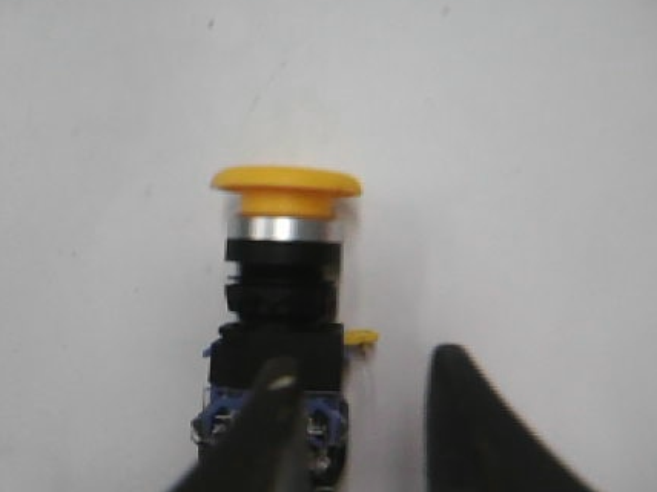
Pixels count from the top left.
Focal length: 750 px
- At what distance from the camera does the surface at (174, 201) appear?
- approximately 208 mm
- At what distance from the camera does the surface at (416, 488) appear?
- approximately 202 mm
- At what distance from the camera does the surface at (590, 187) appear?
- approximately 205 mm
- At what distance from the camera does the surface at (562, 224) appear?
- approximately 205 mm
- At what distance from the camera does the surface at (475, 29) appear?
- approximately 210 mm
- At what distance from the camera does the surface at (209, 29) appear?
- approximately 210 mm
